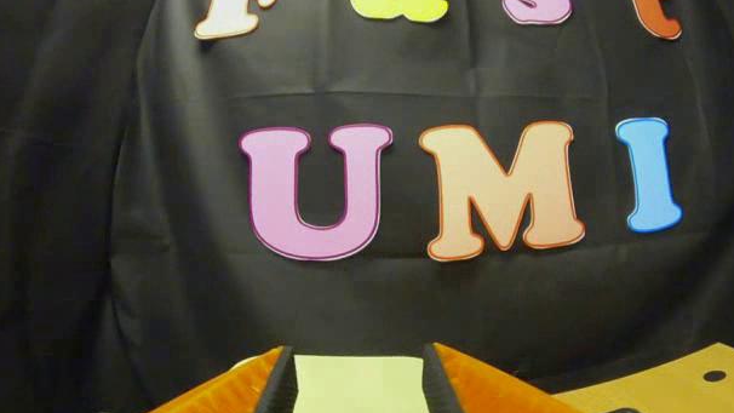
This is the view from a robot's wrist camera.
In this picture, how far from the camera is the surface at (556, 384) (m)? Approximately 0.713 meters
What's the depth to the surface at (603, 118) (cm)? Approximately 68.3 centimeters
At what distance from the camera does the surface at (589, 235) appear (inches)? Approximately 26.9 inches
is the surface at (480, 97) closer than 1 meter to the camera Yes
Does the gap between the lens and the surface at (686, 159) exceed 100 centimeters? No
